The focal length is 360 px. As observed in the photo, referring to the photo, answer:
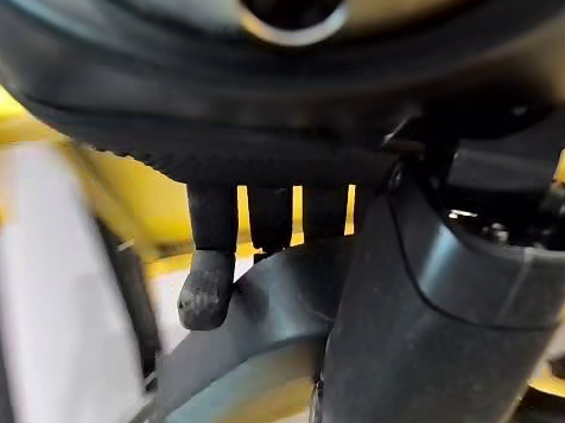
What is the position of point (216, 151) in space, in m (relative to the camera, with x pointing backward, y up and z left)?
(-0.069, 0.011, 0.012)

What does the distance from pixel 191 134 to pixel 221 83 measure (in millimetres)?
13

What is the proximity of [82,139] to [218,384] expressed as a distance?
0.280 ft

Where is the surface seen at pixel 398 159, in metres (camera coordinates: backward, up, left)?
(-0.068, 0.010, -0.022)

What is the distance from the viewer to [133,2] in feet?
0.162

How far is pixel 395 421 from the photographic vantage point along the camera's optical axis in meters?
0.071

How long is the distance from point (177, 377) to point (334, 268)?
0.076 metres

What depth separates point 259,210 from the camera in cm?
14.6

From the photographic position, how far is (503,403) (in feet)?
0.214

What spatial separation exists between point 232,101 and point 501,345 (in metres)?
0.061

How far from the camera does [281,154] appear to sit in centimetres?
6.8

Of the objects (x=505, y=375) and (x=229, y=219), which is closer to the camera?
(x=505, y=375)

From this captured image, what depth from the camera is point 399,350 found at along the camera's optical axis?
0.065m

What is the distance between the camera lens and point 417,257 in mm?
61

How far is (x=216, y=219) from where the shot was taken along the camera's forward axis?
0.125 meters

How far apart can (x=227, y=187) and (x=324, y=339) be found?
57 mm

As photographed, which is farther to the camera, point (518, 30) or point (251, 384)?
point (251, 384)

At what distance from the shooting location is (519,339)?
59 millimetres

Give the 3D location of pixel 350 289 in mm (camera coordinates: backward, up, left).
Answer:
(-78, -18, -15)

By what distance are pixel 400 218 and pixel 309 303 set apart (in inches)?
1.86

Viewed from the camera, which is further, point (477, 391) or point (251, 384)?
point (251, 384)
